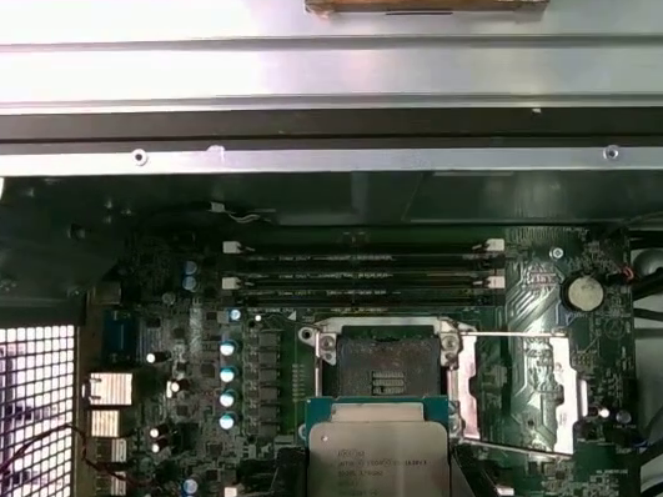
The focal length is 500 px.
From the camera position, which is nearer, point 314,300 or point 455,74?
point 314,300

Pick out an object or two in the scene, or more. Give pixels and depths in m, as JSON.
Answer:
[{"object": "cpu cover", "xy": [526, 387], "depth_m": 0.277}]

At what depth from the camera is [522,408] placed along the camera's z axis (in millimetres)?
276

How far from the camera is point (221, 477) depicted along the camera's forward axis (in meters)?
0.28

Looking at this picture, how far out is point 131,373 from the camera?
0.863ft

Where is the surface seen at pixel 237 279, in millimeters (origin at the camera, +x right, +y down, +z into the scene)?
(-52, 17, 277)

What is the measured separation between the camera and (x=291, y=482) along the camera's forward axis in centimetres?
12.5

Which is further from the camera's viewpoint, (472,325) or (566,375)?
(472,325)

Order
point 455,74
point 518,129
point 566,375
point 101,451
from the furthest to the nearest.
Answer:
point 455,74 → point 101,451 → point 566,375 → point 518,129

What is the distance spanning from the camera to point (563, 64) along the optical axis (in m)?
0.32

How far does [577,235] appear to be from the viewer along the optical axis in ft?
0.94

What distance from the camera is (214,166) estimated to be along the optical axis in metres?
0.15

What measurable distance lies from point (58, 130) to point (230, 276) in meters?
0.14

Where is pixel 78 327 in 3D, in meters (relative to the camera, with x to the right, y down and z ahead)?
(-0.132, 0.042, 0.260)

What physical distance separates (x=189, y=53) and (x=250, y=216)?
0.433 ft

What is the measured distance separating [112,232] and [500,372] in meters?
0.22

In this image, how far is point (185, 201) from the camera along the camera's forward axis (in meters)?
0.24

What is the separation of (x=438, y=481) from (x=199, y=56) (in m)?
0.29
